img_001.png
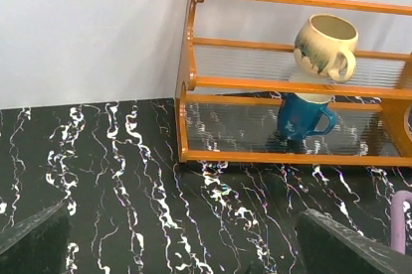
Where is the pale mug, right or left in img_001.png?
right
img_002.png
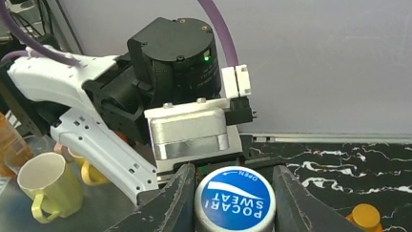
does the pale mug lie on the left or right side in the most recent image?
left
